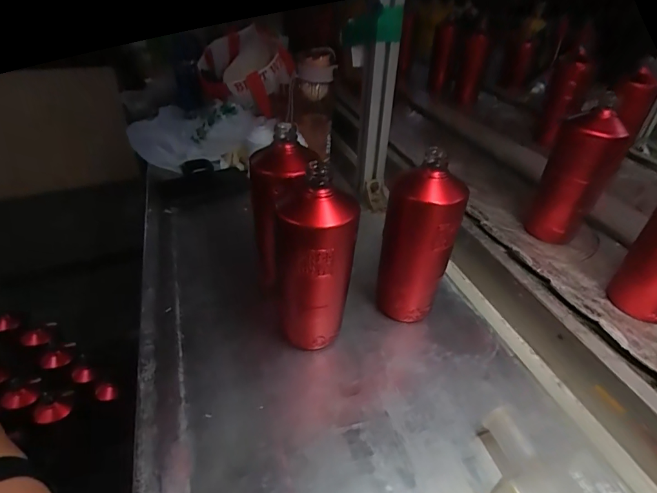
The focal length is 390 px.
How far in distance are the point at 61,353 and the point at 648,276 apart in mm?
1130

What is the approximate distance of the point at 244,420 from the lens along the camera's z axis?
0.39 meters

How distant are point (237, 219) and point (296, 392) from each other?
14.44 inches

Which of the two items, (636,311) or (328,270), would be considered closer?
(328,270)

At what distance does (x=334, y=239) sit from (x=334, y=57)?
599mm

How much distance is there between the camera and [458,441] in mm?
391

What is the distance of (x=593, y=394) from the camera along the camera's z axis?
0.45 metres

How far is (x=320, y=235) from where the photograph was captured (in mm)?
365

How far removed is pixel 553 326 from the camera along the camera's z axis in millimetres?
483

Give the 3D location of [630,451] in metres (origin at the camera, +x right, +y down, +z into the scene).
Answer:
(0.316, 0.214, 0.412)

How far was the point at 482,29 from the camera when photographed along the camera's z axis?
1175mm

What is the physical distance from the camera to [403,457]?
0.37 meters

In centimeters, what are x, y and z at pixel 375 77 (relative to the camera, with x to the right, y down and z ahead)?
(8.4, -29.9, 69.7)

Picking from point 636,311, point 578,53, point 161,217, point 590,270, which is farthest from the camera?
point 578,53

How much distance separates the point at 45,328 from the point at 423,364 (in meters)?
0.97

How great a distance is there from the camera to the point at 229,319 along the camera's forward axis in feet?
1.66

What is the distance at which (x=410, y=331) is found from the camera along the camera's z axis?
500mm

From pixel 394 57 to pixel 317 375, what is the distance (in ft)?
1.79

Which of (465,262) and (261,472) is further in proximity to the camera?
(465,262)

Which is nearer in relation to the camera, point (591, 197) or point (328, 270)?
point (328, 270)

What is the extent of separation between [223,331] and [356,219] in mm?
233

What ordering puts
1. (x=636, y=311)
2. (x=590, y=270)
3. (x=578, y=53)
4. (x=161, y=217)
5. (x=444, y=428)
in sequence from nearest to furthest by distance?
(x=444, y=428)
(x=636, y=311)
(x=590, y=270)
(x=161, y=217)
(x=578, y=53)

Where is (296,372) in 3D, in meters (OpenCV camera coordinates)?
(-0.036, 0.141, 0.439)
